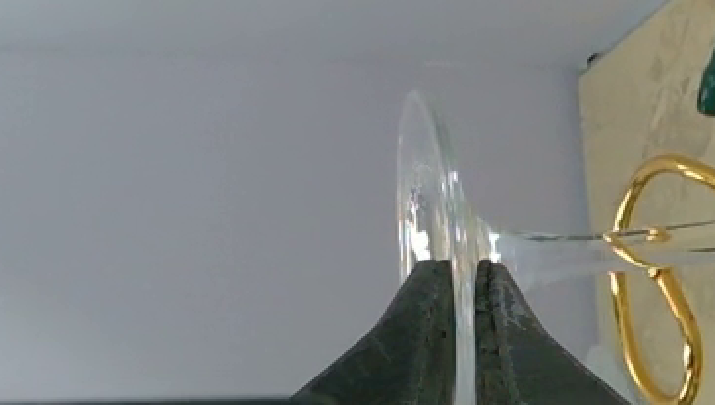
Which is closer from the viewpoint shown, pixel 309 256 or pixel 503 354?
pixel 503 354

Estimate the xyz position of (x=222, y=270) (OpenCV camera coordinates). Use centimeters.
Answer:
(-15.1, 7.6, 102.3)

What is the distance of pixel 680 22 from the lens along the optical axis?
0.815 m

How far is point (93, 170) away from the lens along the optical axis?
1024mm

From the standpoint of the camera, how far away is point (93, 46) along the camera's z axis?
3.354 ft

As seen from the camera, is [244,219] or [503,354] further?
[244,219]

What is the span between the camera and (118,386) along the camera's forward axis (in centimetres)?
99.3

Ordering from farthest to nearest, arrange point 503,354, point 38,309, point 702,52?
point 38,309 > point 702,52 > point 503,354

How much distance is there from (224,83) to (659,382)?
0.607 m

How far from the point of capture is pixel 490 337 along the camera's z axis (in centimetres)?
10.4

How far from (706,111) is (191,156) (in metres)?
0.591

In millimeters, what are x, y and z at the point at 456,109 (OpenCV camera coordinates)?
(129, -120, 1086)

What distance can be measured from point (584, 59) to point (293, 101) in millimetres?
377

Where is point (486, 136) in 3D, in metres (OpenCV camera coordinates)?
(0.167, -0.085, 1.086)

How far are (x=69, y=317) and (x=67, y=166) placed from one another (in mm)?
169

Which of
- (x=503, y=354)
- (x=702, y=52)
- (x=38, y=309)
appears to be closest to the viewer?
(x=503, y=354)

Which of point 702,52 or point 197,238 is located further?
point 197,238

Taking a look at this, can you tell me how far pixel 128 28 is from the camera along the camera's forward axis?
966mm

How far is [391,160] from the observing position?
1.067 m

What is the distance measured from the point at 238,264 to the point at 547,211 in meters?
0.386

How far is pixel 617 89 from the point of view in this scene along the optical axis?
972 millimetres

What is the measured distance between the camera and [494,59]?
1082 mm
